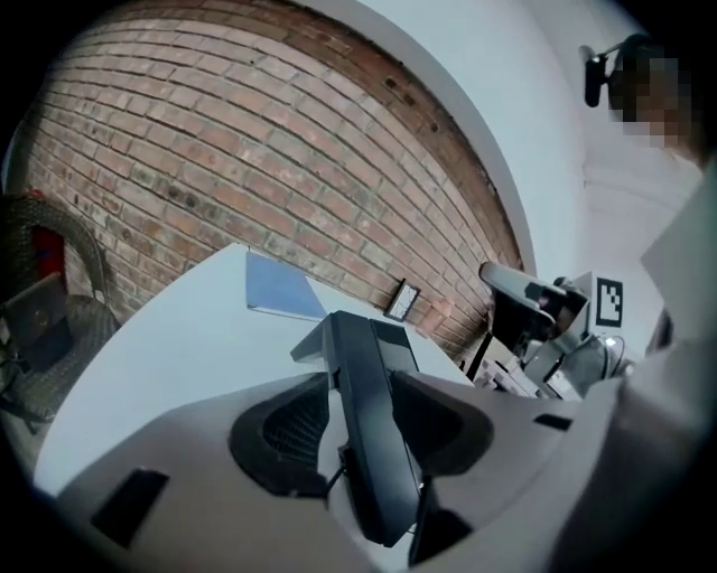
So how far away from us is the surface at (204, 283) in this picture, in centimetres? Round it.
Roughly 19 cm

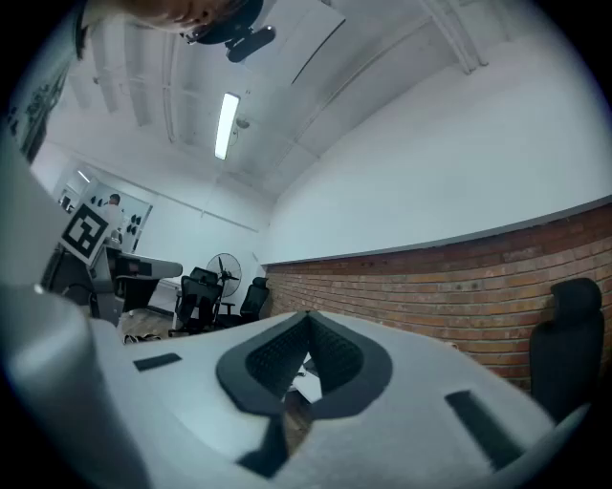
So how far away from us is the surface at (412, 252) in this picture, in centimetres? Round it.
Roughly 78 cm

